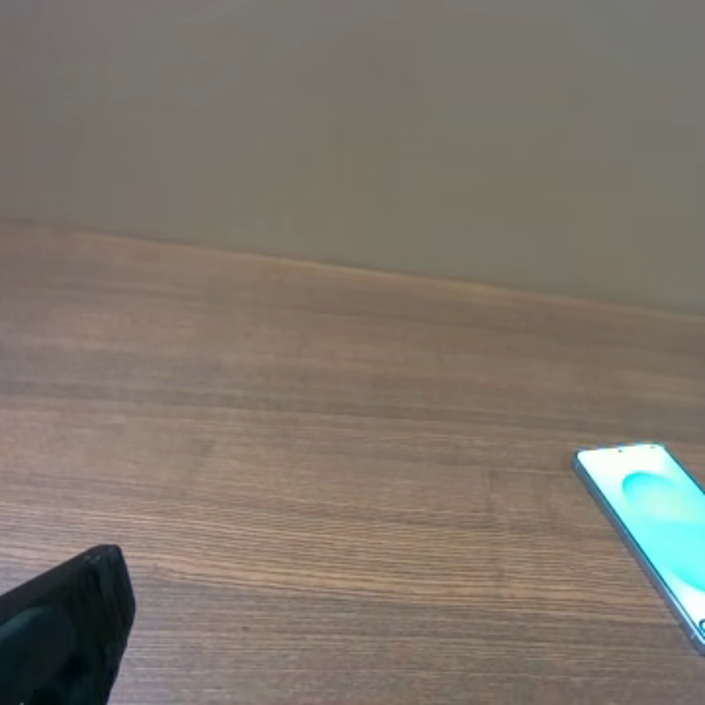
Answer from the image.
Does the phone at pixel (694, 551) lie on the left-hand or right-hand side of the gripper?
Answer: Right.
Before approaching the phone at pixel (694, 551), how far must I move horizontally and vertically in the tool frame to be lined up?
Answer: Right: 135 millimetres, down: 175 millimetres.
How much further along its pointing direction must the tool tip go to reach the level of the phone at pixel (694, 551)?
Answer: 191 millimetres.
